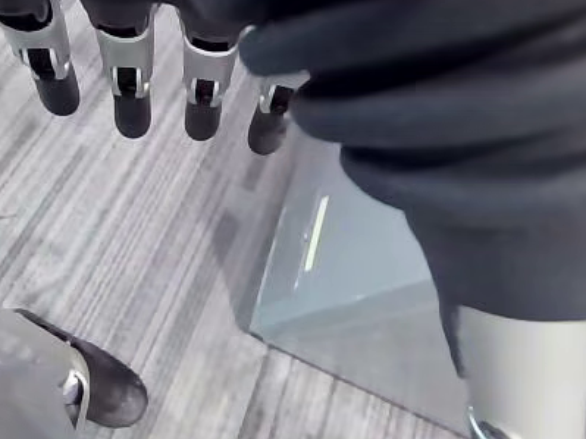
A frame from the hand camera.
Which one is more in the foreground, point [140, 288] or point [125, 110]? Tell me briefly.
That's point [125, 110].
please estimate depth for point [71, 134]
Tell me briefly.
About 57.4 cm.
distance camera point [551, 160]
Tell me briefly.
6.5 cm.
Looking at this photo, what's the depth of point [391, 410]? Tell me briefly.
65.3 cm or so.
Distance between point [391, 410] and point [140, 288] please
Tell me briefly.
Around 38.4 cm, point to point.
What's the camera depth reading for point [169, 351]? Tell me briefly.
Approximately 54.2 cm.
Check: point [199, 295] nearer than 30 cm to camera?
no
